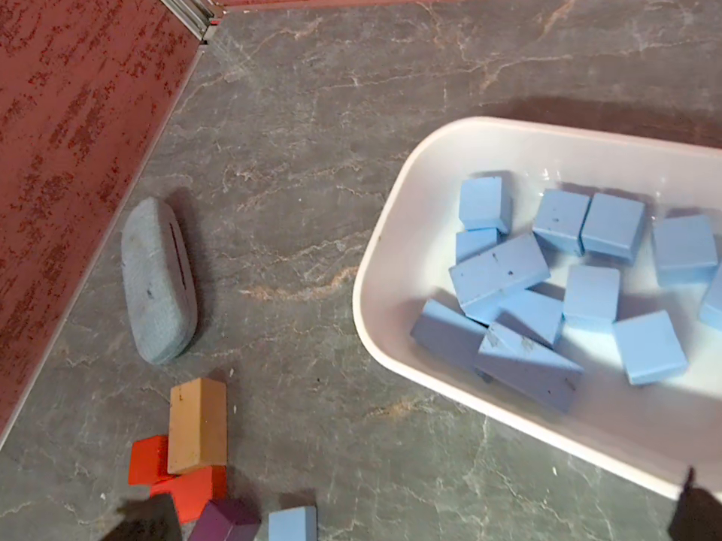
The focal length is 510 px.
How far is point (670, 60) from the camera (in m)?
0.372
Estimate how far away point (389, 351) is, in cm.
30.9
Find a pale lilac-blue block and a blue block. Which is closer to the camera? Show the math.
Pale lilac-blue block: pixel (611, 231), depth ≈ 30.7 cm
Blue block: pixel (651, 355), depth ≈ 27.2 cm
Comparison: 27.2 < 30.7
Answer: blue block
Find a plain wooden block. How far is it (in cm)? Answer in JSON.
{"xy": [200, 400], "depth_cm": 38.1}
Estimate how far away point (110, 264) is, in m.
0.528
